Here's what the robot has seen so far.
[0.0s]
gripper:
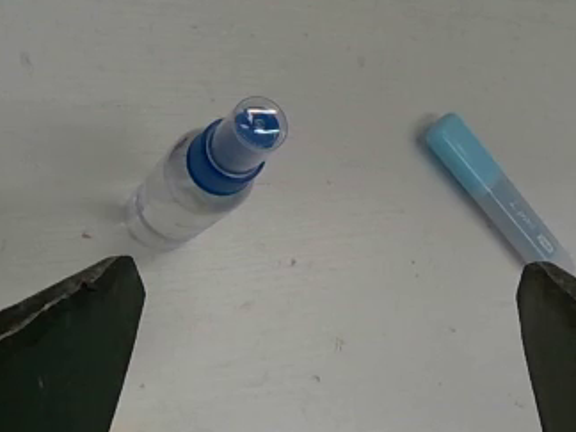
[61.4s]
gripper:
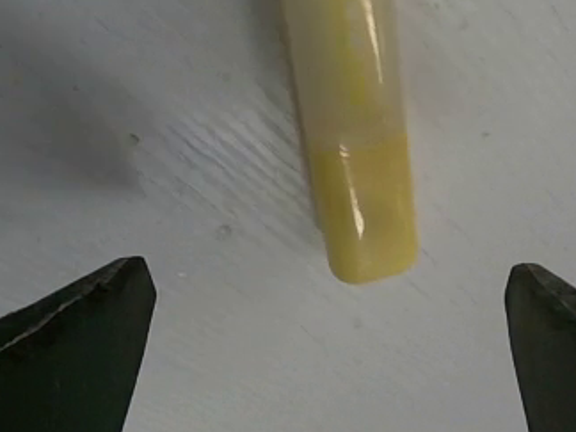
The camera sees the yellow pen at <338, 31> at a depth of 14.2 cm.
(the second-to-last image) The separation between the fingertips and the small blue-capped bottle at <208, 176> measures 8.6 cm.
